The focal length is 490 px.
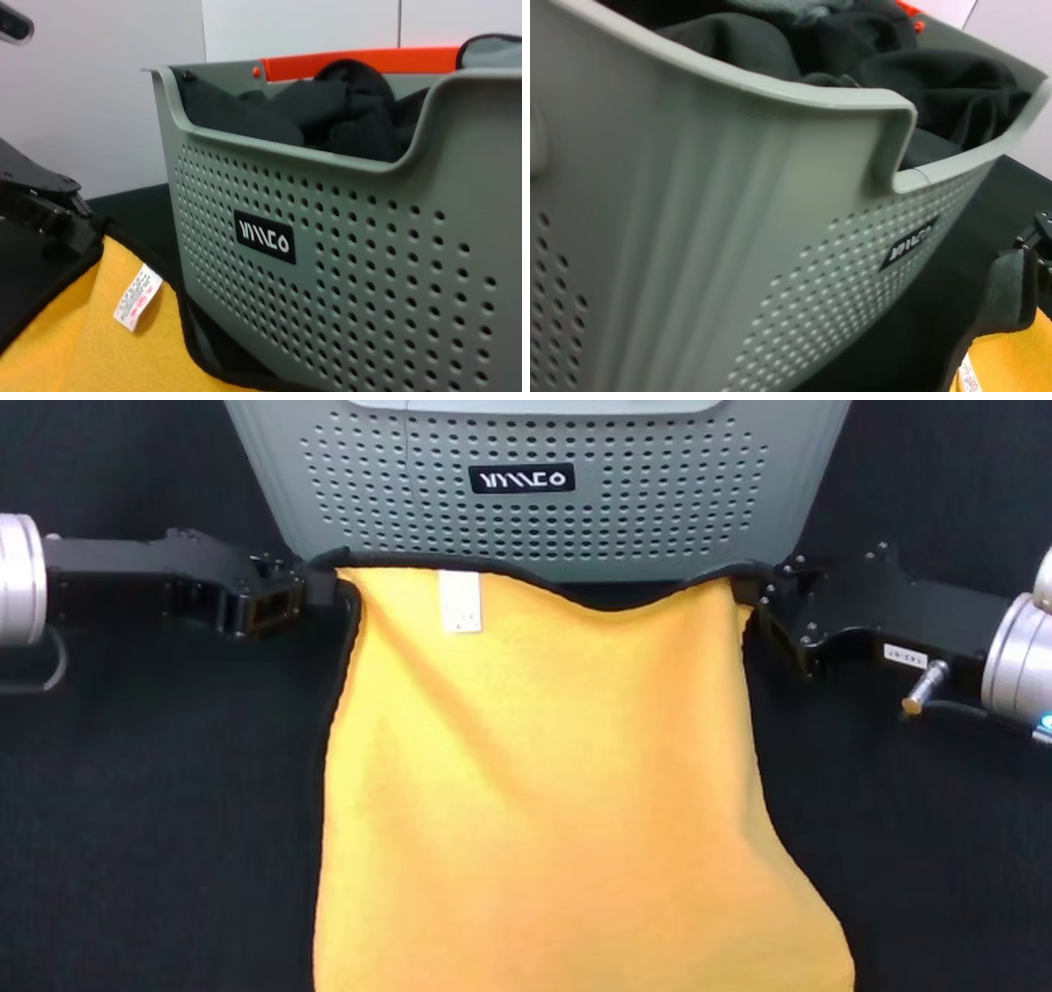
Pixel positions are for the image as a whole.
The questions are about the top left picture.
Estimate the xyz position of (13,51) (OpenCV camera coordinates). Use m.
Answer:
(-0.322, -0.184, 0.632)

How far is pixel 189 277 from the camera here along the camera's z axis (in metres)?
0.396

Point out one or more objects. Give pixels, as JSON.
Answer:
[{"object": "towel", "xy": [90, 334]}, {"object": "label", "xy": [138, 296]}]

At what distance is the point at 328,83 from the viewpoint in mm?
359

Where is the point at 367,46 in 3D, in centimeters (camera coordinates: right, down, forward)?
(11.2, -16.9, 55.5)

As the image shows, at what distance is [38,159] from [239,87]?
368mm

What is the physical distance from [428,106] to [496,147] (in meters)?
0.026

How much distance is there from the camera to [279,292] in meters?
0.280

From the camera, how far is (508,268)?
6.78 inches

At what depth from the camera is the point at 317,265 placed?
247 mm

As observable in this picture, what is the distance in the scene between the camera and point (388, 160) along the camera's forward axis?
206 mm

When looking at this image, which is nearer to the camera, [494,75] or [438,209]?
[494,75]

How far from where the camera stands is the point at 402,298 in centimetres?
21.0

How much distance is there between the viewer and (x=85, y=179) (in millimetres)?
715

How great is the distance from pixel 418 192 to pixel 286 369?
0.153 meters

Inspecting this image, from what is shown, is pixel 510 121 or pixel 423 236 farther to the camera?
pixel 423 236

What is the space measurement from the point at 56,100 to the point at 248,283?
49.5 cm

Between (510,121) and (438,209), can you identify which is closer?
(510,121)
